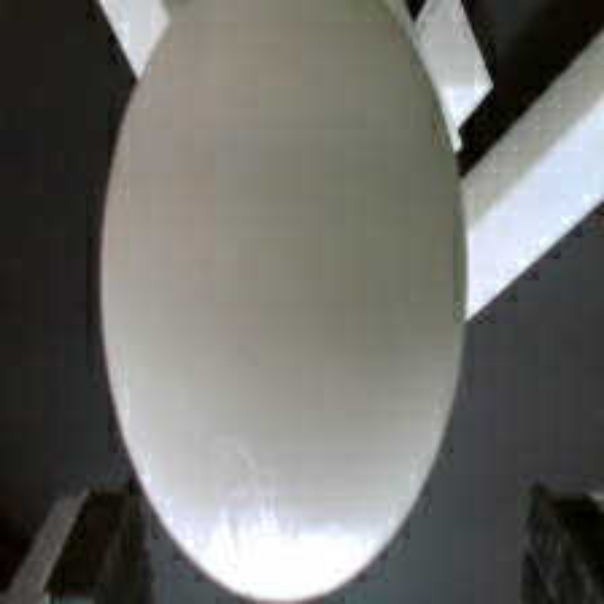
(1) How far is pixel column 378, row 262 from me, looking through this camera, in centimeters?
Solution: about 7.2 cm
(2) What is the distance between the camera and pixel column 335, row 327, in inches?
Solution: about 2.8 in
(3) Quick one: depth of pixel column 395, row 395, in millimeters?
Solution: about 72 mm
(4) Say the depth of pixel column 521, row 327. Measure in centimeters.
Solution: about 20.8 cm
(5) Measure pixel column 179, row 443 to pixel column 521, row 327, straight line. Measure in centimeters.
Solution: about 18.3 cm
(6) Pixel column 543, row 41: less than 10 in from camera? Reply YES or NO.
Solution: YES
